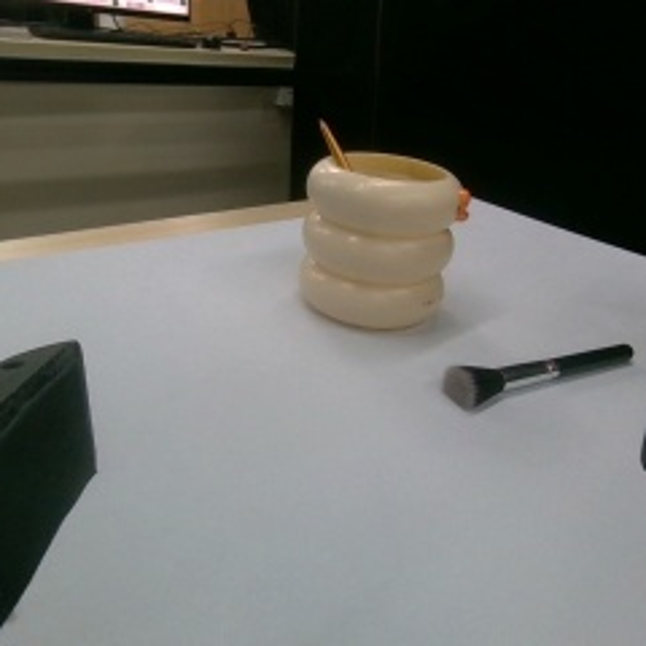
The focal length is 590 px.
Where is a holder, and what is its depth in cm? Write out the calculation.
Position in the image: (378, 243)
Edges: (305, 215), (451, 253)
Size in the image = √((451 - 305)² + (253 - 215)²) = 151 px
Physical size ≈ 9.8 cm
Distance from the camera = focal length × physical size / size in the image = 590 × 9.8 / 151 = 38.3 cm
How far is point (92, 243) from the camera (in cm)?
52.5
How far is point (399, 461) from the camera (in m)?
0.274
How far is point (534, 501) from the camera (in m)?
0.258
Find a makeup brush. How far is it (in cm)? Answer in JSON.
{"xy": [531, 372], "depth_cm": 34.0}
